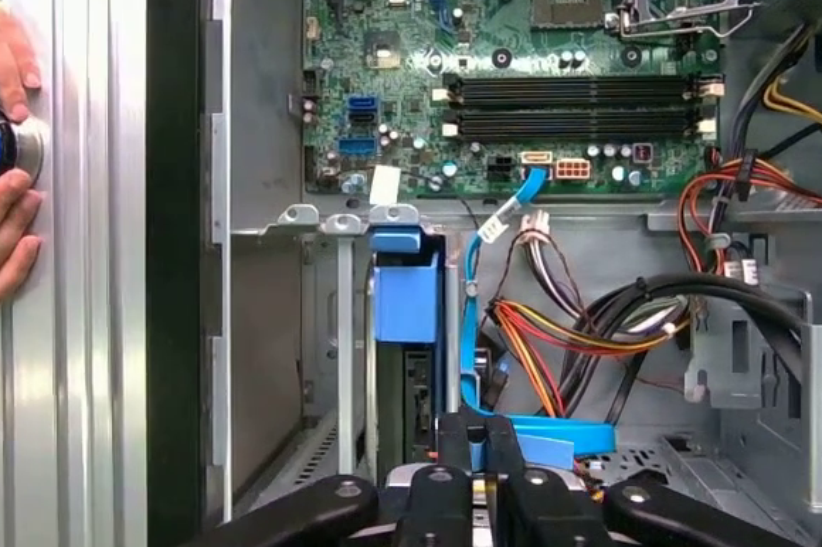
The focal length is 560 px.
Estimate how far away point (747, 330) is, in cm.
28.0
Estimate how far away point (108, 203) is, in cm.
37.5
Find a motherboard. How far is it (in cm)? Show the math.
Pixel: (506, 23)
Endpoints: (305, 36), (720, 36)
Apparent size = 720 − 305 = 415 px
Real size ≈ 24.4 cm
Distance = focal length × real size / apparent size = 560 × 24.4 / 415 = 32.9 cm
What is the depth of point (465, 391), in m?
0.258
